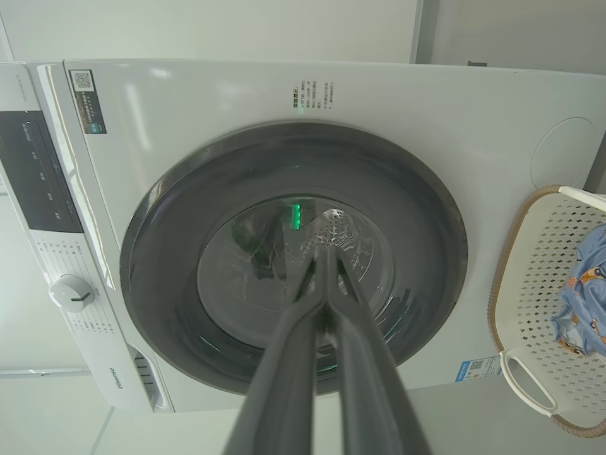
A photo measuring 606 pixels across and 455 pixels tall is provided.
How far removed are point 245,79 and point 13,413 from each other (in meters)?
1.61

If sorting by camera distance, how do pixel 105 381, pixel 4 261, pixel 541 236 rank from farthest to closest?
pixel 4 261, pixel 105 381, pixel 541 236

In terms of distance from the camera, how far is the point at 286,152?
0.33m

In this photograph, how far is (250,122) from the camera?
343 millimetres

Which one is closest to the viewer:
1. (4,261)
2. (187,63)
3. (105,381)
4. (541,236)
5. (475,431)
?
(187,63)

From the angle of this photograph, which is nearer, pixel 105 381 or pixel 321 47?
pixel 105 381

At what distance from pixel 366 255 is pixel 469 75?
262 millimetres

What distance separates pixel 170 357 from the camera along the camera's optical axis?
420mm

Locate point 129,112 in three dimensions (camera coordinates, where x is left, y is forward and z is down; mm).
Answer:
(183, 327, -121)

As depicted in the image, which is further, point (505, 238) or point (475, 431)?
point (475, 431)

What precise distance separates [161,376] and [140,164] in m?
0.38

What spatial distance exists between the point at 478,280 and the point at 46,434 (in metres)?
1.50

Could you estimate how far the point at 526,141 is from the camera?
382mm

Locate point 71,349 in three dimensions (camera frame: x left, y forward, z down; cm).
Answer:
(97.1, 130.0, 50.8)

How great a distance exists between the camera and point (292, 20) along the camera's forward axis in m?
0.81

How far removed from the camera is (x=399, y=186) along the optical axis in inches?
13.72

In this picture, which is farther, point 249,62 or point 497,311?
point 497,311

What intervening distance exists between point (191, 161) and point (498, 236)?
0.43m

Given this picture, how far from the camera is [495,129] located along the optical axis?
0.37 meters

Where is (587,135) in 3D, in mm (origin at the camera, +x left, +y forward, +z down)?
(-378, 387, -122)

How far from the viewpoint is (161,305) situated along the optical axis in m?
0.40

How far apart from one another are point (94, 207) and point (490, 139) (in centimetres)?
49.1

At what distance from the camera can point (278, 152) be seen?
0.33 meters
